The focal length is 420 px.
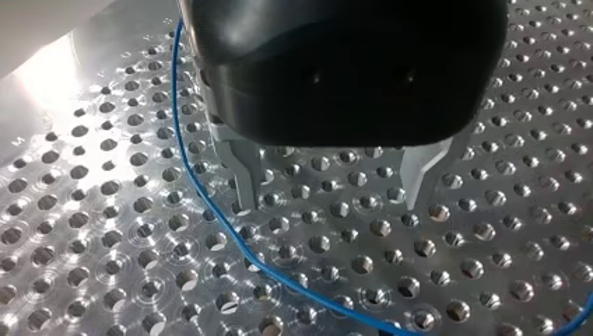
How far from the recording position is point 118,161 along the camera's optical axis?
0.212 meters

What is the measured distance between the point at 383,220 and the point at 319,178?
37 mm

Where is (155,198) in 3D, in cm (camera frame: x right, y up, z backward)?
(-6.8, -0.8, -19.9)

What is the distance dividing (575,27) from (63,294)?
0.326m

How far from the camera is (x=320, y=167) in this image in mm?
208

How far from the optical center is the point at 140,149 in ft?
0.710

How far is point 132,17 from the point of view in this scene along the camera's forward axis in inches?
11.20

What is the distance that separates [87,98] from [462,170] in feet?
0.670

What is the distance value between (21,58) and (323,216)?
0.705ft

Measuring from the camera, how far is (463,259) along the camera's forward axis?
0.586ft

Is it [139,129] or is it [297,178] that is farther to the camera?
[139,129]

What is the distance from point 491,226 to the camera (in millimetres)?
188

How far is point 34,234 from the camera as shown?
0.188 meters

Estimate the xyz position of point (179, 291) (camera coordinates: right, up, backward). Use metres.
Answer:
(-0.049, -0.045, -0.172)

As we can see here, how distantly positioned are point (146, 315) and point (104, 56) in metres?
0.170

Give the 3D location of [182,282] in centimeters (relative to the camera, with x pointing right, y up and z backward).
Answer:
(-4.9, -4.1, -17.5)

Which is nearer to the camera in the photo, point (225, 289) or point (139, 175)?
point (225, 289)

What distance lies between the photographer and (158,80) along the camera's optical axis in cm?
24.8

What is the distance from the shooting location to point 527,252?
0.591 ft

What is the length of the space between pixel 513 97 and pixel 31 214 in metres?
0.252

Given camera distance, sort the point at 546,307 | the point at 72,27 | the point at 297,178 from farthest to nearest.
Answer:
1. the point at 72,27
2. the point at 297,178
3. the point at 546,307

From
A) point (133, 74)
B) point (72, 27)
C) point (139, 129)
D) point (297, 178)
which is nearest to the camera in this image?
point (297, 178)
